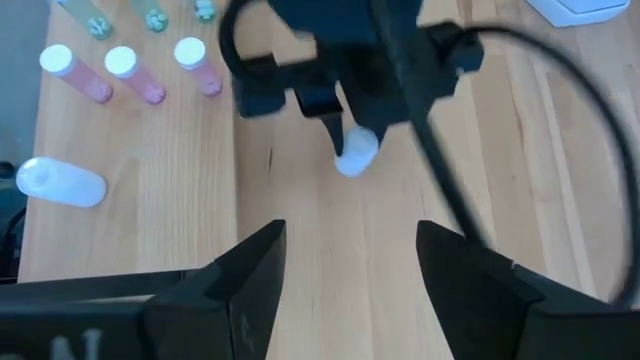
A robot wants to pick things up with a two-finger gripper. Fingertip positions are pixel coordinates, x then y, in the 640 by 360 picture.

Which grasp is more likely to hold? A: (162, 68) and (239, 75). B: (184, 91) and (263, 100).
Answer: A

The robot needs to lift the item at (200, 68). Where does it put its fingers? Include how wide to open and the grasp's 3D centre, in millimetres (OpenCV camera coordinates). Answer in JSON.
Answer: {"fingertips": [[177, 81], [223, 57]], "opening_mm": 47, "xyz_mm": [-110, -101, 300]}

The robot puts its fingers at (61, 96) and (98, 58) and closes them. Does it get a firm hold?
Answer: Yes

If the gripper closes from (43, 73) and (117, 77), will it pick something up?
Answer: Yes

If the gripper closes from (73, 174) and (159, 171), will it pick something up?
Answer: No

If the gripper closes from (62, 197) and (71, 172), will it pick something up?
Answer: No

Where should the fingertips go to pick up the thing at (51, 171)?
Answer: [[51, 214], [78, 155]]

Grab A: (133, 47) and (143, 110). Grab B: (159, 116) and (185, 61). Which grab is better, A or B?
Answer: A

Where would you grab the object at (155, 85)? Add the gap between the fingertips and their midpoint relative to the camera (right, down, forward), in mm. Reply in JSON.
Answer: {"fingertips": [[117, 95], [158, 62]], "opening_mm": 48, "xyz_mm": [-167, -92, 296]}

